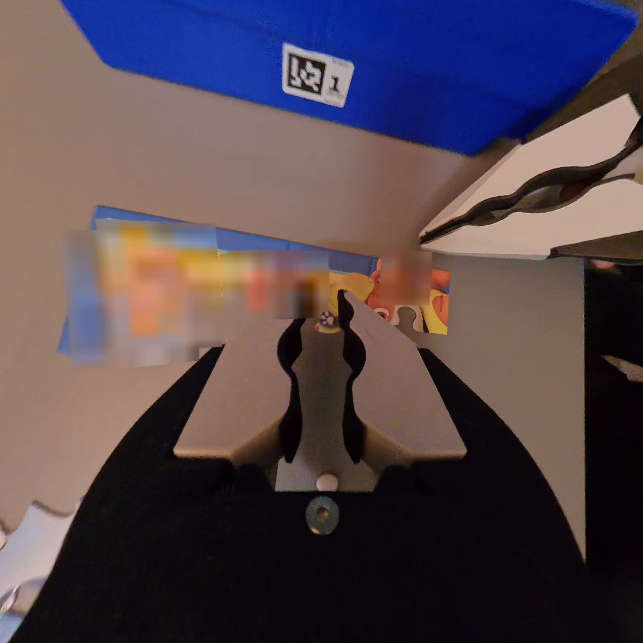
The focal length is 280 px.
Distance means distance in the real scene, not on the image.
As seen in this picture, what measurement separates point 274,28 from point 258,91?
0.144 ft

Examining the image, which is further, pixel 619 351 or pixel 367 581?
pixel 619 351

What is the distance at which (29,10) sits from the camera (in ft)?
0.60

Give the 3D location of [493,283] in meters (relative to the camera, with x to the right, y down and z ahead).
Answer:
(0.130, -0.028, 0.210)

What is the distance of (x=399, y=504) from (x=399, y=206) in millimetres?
199

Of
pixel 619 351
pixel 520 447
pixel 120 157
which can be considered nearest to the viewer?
pixel 520 447

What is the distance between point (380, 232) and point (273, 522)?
0.618 ft

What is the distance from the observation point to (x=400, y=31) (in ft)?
0.46

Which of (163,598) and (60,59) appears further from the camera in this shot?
(60,59)

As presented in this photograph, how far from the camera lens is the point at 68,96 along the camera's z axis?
0.18 metres

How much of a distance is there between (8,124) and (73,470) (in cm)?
20.3

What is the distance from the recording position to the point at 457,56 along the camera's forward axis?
146mm

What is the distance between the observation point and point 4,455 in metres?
0.15

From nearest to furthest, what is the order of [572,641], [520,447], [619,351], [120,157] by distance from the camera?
1. [572,641]
2. [520,447]
3. [120,157]
4. [619,351]

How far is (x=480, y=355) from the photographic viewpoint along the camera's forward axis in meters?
0.20

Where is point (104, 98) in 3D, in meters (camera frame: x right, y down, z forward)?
(-0.137, -0.141, 0.183)

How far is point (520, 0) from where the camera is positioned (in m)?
0.12

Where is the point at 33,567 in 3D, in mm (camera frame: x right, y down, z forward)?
(-144, 123, 145)

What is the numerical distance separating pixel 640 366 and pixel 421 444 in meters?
0.41

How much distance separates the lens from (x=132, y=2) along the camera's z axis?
0.14 m

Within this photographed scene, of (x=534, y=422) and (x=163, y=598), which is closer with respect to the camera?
(x=163, y=598)

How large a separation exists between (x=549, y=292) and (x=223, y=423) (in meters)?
0.25

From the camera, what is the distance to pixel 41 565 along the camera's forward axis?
0.15 meters
